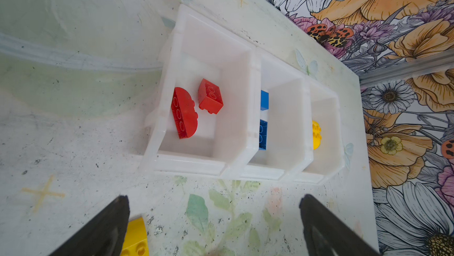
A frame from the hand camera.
With the gripper fixed, is moving the half-round red studded brick @ (184, 113) to the right what it would take to align them? (Y/N)
Y

Assess: does a 340 mm forward motion of the gripper take the fingertips past the half-round red studded brick @ (184, 113)? (Y/N)
Y

Please state how far the half-round red studded brick @ (184, 113) has to travel left/right, up/down and forward/back, in directions relative to the camera, to get to the small square red brick @ (210, 99).
right by 33 mm, up by 18 mm and forward by 22 mm

